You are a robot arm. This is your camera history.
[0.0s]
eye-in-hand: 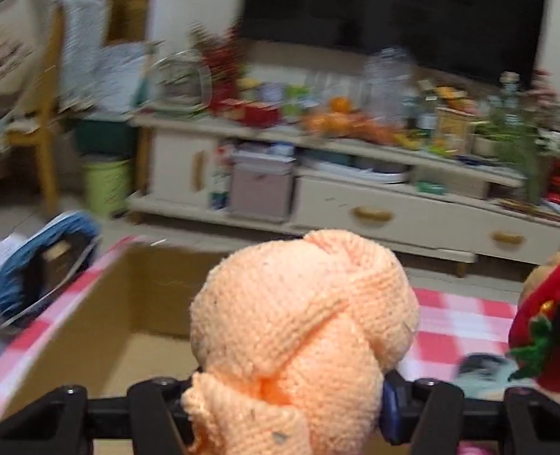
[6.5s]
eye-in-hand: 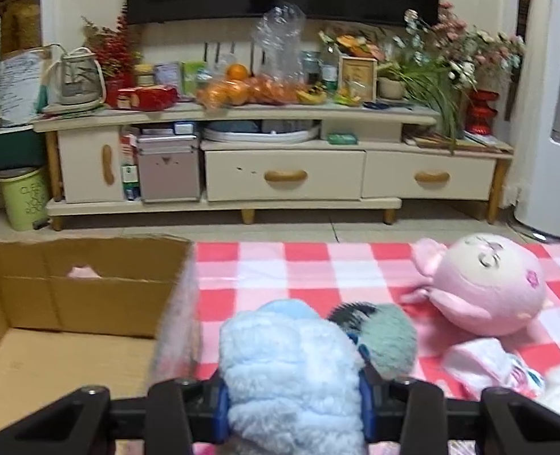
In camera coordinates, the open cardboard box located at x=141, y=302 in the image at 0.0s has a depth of 35.6 centimetres.
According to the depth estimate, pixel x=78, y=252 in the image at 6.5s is 31.5 centimetres from the camera.
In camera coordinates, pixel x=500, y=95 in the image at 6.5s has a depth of 150.6 centimetres.
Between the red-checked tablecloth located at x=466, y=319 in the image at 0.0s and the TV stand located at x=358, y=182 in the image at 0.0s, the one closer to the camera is the red-checked tablecloth.
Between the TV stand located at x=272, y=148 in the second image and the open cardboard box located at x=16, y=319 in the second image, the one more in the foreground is the open cardboard box.
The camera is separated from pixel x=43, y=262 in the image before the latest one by 48.6 centimetres.
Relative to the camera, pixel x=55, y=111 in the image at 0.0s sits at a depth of 131.0 centimetres.
